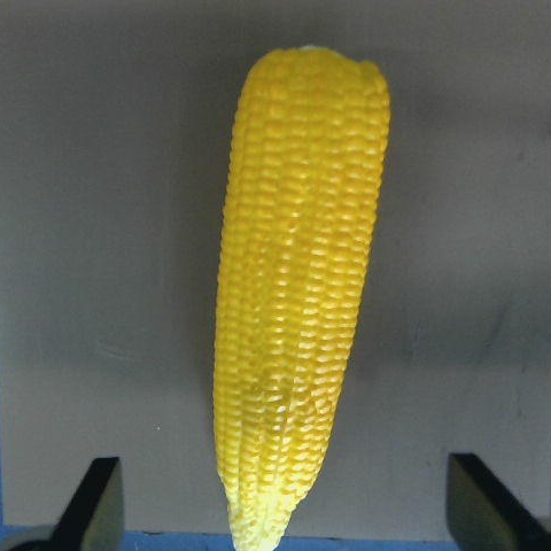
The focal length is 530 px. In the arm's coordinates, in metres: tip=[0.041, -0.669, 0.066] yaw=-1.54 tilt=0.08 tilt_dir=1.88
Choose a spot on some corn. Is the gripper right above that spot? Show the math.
Corn: pixel (310, 131)
Where the gripper would land: (279, 445)
Error right in the image ≈ 0.010 m
Error up in the image ≈ 0.101 m
Image right, in the arm's axes = (cos(yaw), sin(yaw)) = (cos(-1.54), sin(-1.54)) = (0.031, -1.000)
Image up, in the arm's axes = (-sin(yaw), cos(yaw)) = (1.000, 0.031)
Move = error right × image right + error up × image up = 0.010 × (0.031, -1.000) + 0.101 × (1.000, 0.031) = (0.101, -0.007) m
Goal = tip + move = (0.041, -0.669) + (0.101, -0.007) = (0.142, -0.676) m
Distance to move = √(0.101² + (-0.007)²) = 0.101 m
Lined up (within 0.02 m)? 0.101 ≥ 0.02, so no
